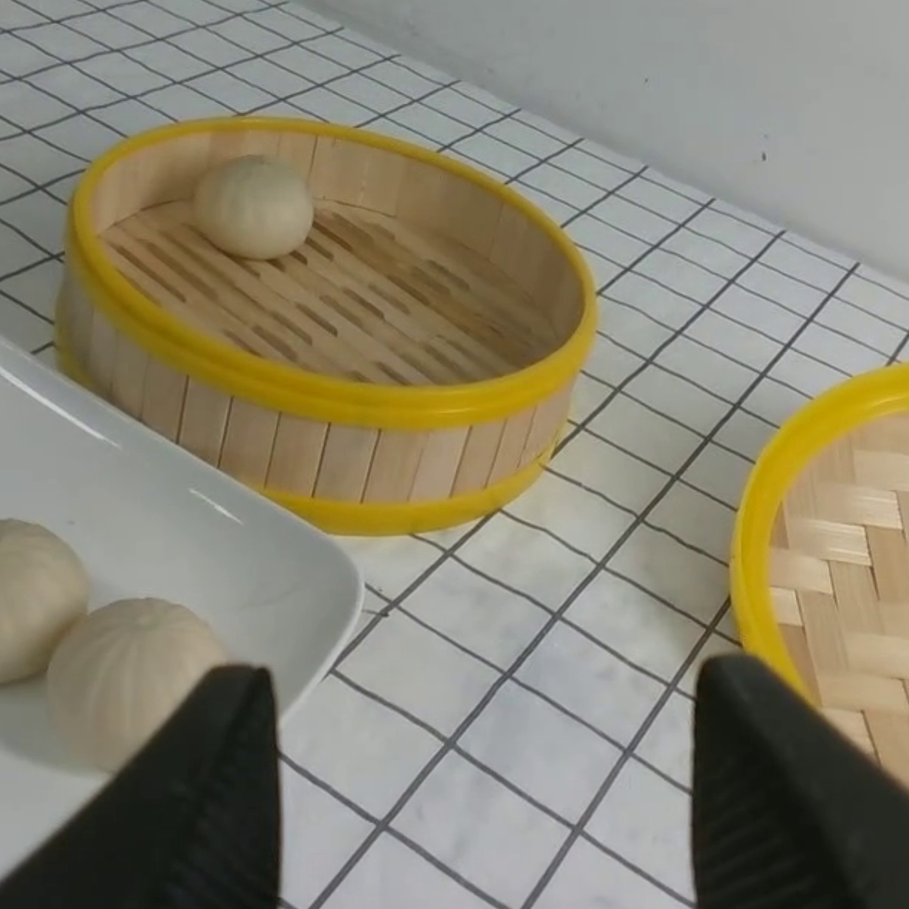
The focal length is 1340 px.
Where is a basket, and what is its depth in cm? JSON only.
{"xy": [410, 354], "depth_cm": 56.9}
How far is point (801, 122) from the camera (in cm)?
80.4
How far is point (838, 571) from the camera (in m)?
0.50
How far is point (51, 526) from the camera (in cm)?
47.0
